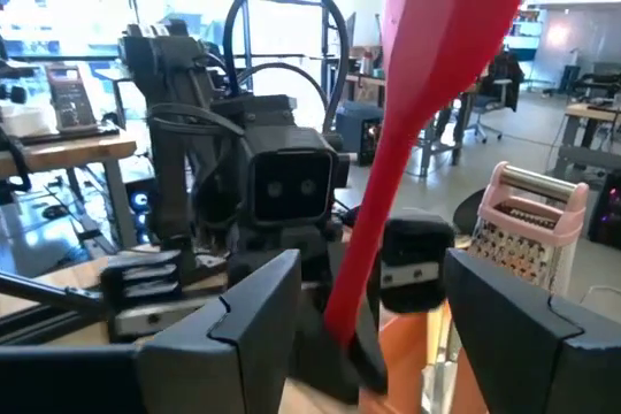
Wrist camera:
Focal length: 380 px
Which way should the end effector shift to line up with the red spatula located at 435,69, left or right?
right
